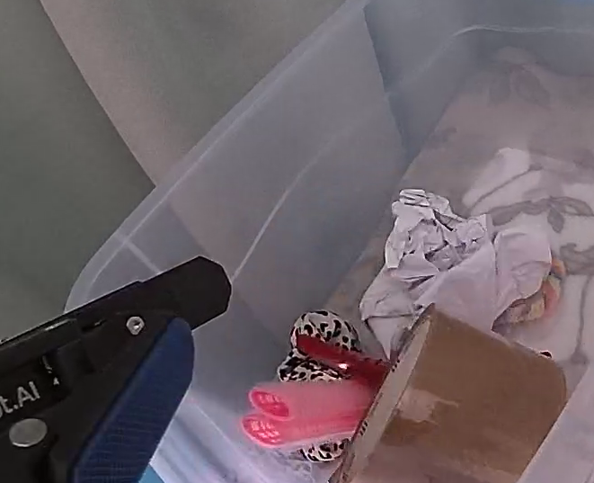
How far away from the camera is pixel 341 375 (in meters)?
0.262

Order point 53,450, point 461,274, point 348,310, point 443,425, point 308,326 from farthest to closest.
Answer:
point 348,310
point 308,326
point 461,274
point 443,425
point 53,450

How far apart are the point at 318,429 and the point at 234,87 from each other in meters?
0.228

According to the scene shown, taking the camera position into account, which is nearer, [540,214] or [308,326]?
[308,326]

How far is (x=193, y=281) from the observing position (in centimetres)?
16.8

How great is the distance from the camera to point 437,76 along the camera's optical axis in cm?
33.0

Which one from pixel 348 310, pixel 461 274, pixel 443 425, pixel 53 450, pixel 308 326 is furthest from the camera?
pixel 348 310

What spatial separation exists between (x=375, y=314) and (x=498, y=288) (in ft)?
0.220

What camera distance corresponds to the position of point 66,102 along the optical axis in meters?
0.325

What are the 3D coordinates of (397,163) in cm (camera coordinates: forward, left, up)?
(35.0, -6.5, 5.0)

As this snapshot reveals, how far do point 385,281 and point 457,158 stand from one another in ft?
0.504

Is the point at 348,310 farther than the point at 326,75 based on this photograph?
Yes

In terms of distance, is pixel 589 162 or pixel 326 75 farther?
pixel 589 162

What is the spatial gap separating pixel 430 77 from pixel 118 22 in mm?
192

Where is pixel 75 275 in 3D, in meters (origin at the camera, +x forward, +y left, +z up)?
(0.389, 0.165, -0.029)

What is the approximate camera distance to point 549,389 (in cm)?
17.5

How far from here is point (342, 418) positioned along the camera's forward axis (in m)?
0.221

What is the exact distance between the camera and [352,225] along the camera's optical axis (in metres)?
0.331

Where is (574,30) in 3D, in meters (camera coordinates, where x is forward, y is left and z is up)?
(0.267, -0.156, 0.118)

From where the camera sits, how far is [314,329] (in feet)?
0.973

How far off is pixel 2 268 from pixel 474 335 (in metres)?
0.299

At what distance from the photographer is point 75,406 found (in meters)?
0.086

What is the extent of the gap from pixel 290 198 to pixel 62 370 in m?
0.191
